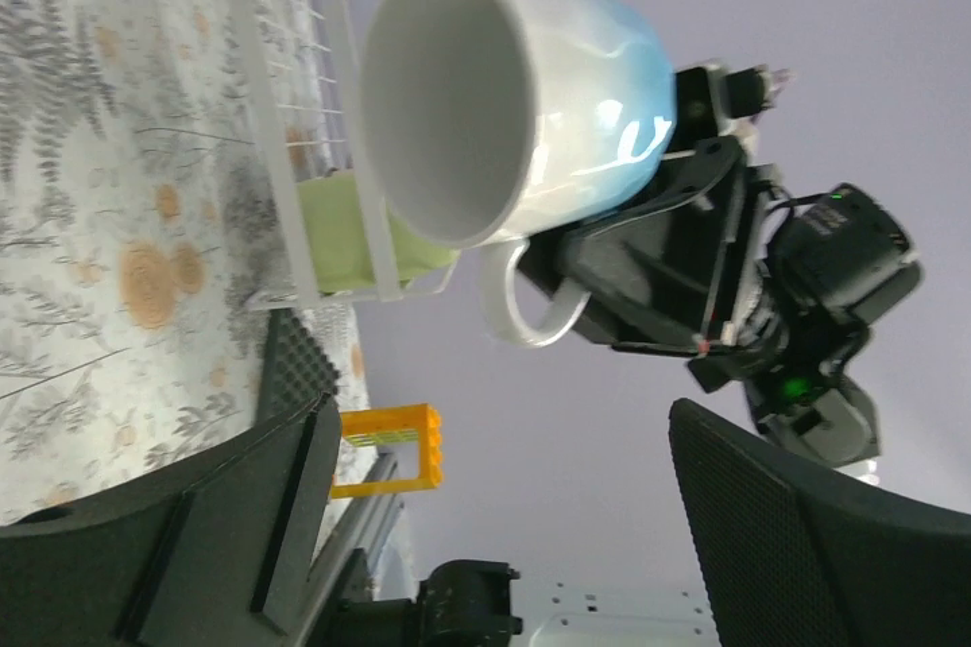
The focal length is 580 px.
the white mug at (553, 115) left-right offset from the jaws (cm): right by 1.5
